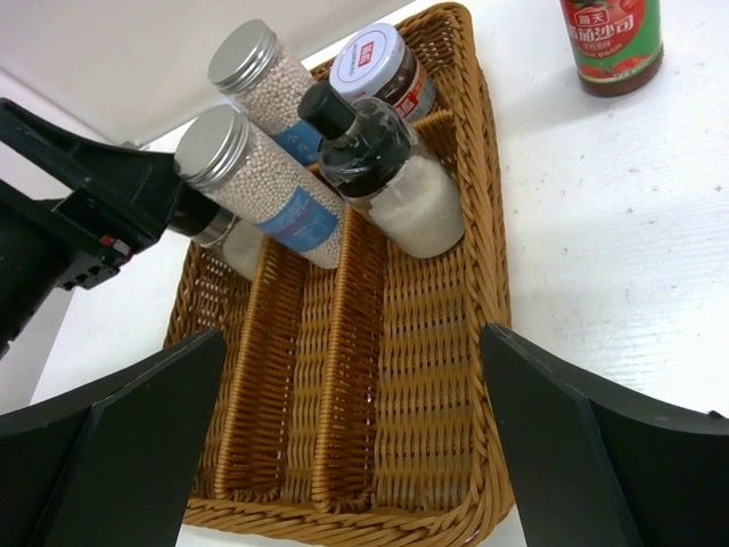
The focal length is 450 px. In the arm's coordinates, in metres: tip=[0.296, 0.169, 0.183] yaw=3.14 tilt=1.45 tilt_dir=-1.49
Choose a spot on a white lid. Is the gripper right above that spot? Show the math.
White lid: at (370, 59)
Going straight down, the gripper lands at: (471, 404)
Error right in the image ≈ -0.020 m
Error up in the image ≈ 0.236 m
Image right, in the arm's axes = (cos(yaw), sin(yaw)) = (cos(3.14), sin(3.14)) = (-1.000, 0.002)
Image up, in the arm's axes = (-sin(yaw), cos(yaw)) = (-0.002, -1.000)
Move = error right · image right + error up · image up = -0.020 · (-1.000, 0.002) + 0.236 · (-0.002, -1.000) = (0.020, -0.236) m
New position = tip + move = (0.296, 0.169) + (0.020, -0.236) = (0.316, -0.067) m
Distance to move = √(0.020² + (-0.236)²) = 0.237 m
Lined up (within 0.02 m)? 0.237 ≥ 0.02, so no
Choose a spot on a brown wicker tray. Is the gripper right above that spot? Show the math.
Brown wicker tray: at (353, 433)
Going straight down, the gripper lands at: (471, 404)
Error right in the image ≈ -0.091 m
Error up in the image ≈ 0.004 m
Image right, in the arm's axes = (cos(yaw), sin(yaw)) = (cos(3.14), sin(3.14)) = (-1.000, 0.002)
Image up, in the arm's axes = (-sin(yaw), cos(yaw)) = (-0.002, -1.000)
Move = error right · image right + error up · image up = -0.091 · (-1.000, 0.002) + 0.004 · (-0.002, -1.000) = (0.091, -0.004) m
New position = tip + move = (0.296, 0.169) + (0.091, -0.004) = (0.387, 0.165) m
Distance to move = √(0.091² + (-0.004)²) = 0.091 m
Lined up (within 0.02 m)? 0.091 ≥ 0.02, so no
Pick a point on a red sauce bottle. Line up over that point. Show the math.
Red sauce bottle: at (613, 33)
Going straight down, the gripper lands at: (471, 404)
Error right in the image ≈ 0.122 m
Error up in the image ≈ 0.206 m
Image right, in the arm's axes = (cos(yaw), sin(yaw)) = (cos(3.14), sin(3.14)) = (-1.000, 0.002)
Image up, in the arm's axes = (-sin(yaw), cos(yaw)) = (-0.002, -1.000)
Move = error right · image right + error up · image up = 0.122 · (-1.000, 0.002) + 0.206 · (-0.002, -1.000) = (-0.122, -0.206) m
New position = tip + move = (0.296, 0.169) + (-0.122, -0.206) = (0.174, -0.037) m
Distance to move = √((-0.122)² + (-0.206)²) = 0.239 m
Lined up to begin with (within 0.02 m)? 0.239 ≥ 0.02, so no
